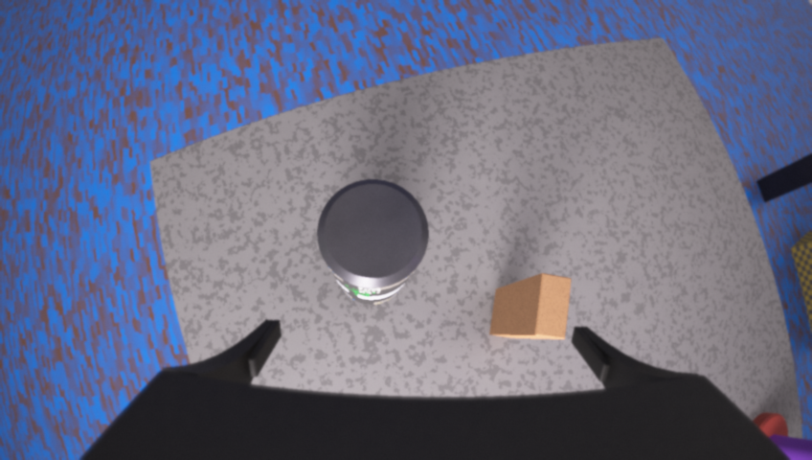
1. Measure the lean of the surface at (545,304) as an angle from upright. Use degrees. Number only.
89
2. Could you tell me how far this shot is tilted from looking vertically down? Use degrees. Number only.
15
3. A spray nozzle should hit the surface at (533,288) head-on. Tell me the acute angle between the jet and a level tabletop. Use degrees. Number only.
0
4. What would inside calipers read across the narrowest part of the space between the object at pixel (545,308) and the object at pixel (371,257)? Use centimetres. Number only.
7
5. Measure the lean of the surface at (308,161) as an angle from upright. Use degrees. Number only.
90
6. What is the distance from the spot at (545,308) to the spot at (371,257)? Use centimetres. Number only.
11
